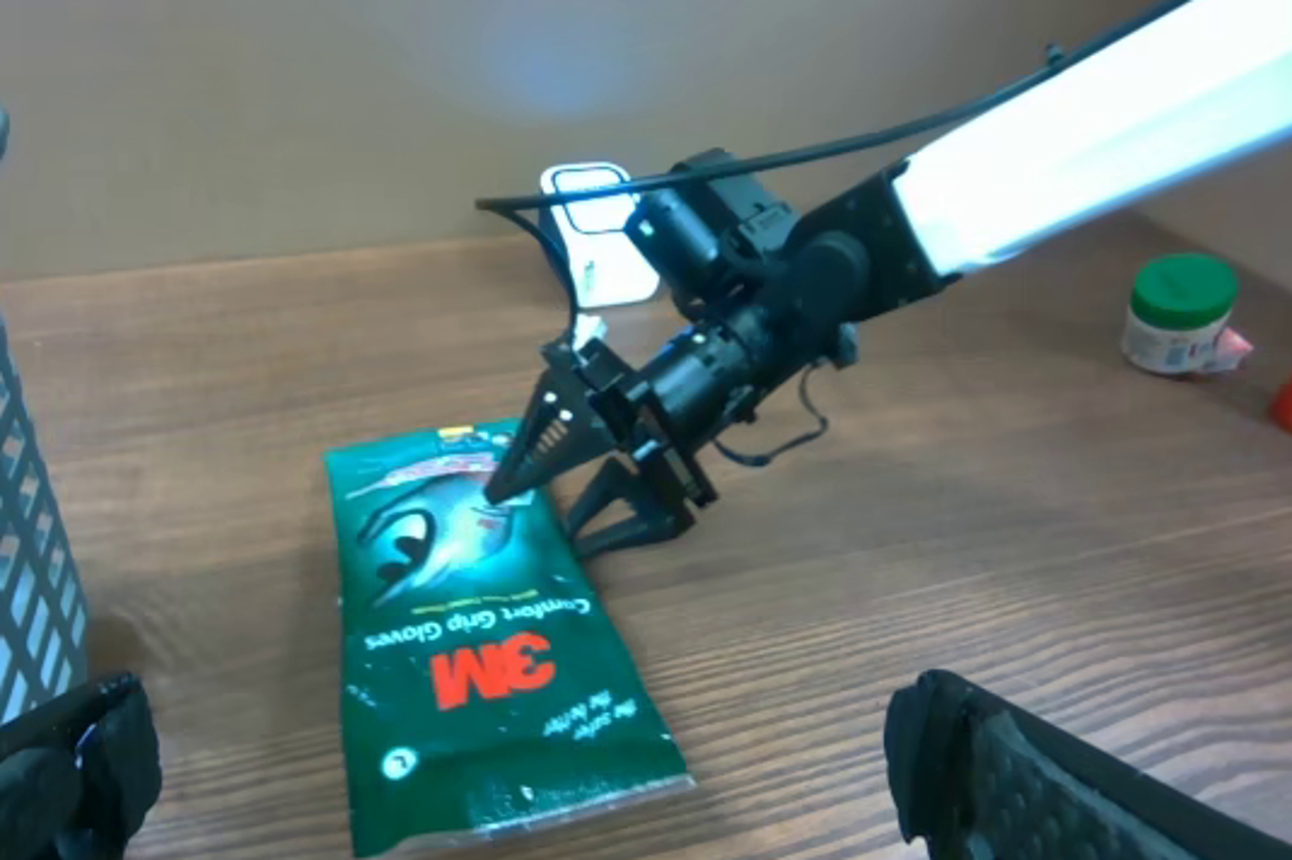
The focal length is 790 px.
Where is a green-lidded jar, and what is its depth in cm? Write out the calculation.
Pixel: (1189, 283)
Edges: (1165, 372), (1194, 255)
Apparent size = sqrt((1194 - 1165)^2 + (372 - 255)^2) = 121 px
Actual size ≈ 10.4 cm
Depth = focal length * actual size / apparent size = 790 * 10.4 / 121 = 67.9 cm
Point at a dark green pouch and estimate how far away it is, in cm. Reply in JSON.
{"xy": [508, 738], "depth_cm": 33.9}
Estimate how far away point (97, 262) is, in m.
0.70
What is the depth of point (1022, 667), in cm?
44.5
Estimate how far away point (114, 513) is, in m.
0.49
